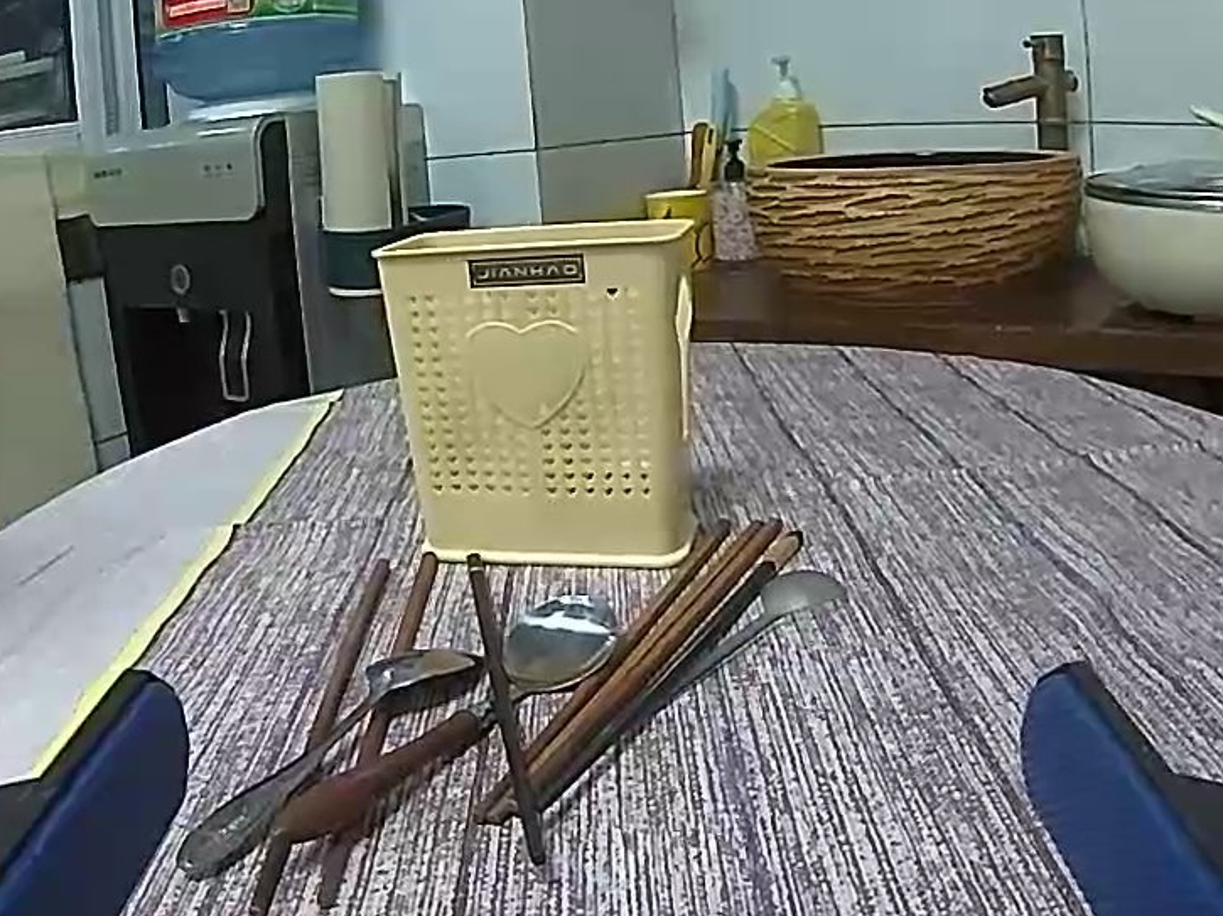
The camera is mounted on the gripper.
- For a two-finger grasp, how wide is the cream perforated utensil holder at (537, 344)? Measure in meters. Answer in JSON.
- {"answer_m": 0.136}
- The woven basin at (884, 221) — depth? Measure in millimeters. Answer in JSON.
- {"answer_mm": 981}
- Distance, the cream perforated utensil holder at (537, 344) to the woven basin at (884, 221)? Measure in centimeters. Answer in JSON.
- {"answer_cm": 61.3}
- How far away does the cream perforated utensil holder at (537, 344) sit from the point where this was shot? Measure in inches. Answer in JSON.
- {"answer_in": 18.3}
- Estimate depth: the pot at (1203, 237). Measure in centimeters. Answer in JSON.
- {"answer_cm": 79.8}
